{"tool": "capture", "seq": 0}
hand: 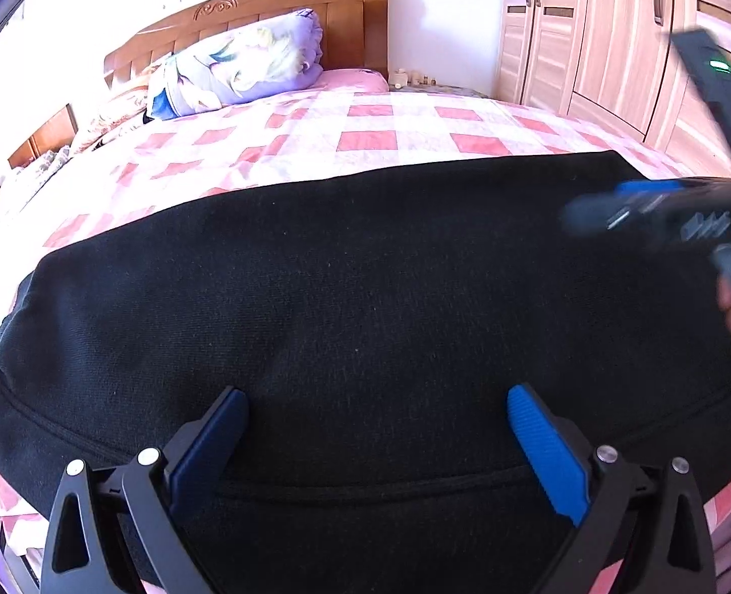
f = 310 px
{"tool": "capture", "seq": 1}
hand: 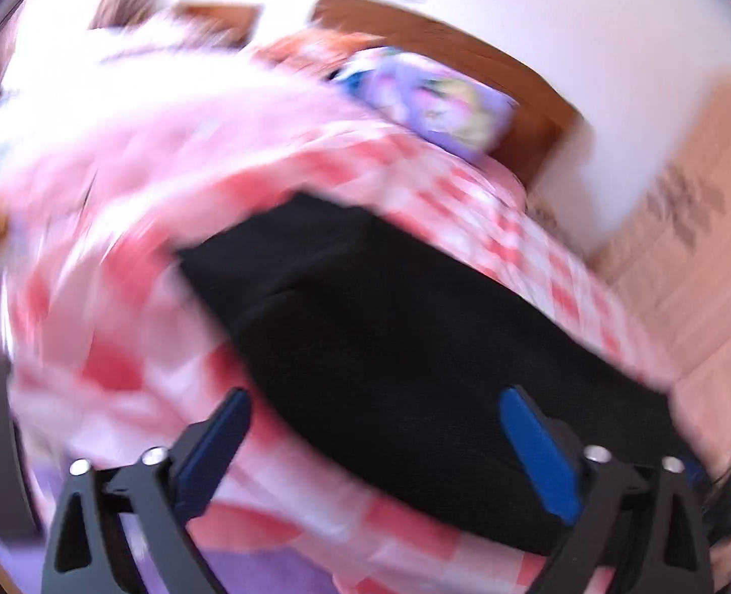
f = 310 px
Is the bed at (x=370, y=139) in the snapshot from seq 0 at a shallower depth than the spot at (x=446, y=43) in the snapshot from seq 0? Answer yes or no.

Yes.

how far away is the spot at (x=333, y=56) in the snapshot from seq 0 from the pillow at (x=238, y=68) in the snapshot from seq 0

60.6 centimeters.

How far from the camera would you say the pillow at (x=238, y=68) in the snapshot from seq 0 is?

78.5 centimeters.

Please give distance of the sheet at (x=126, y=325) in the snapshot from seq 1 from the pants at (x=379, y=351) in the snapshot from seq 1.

15.3 centimeters.

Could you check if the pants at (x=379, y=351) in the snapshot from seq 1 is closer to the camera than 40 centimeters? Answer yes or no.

Yes.

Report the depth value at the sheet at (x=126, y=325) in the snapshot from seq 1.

14.5 centimeters.

